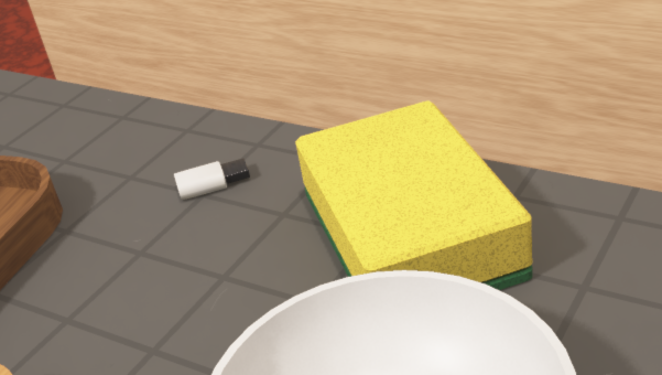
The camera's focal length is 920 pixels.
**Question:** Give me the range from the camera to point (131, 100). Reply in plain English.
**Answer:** It's about 53.2 cm away.

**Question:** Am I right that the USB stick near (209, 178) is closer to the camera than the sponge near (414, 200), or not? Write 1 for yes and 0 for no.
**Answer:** 0

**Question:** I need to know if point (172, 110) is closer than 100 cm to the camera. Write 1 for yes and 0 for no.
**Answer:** 1

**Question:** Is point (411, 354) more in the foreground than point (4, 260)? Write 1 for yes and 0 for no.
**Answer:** 1

